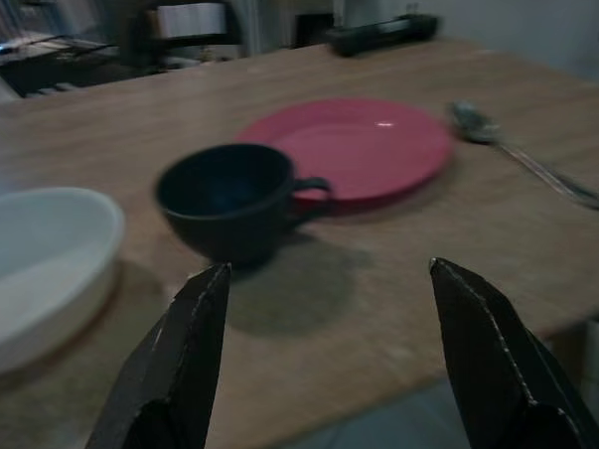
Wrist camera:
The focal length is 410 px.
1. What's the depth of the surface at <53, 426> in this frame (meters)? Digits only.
0.214
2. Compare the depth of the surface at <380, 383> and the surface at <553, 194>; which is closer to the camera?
surface at <380, 383>
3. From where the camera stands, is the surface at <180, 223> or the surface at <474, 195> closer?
surface at <180, 223>
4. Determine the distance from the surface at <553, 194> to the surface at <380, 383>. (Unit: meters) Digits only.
0.222
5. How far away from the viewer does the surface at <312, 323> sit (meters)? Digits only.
0.250
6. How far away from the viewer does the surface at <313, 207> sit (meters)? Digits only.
0.339
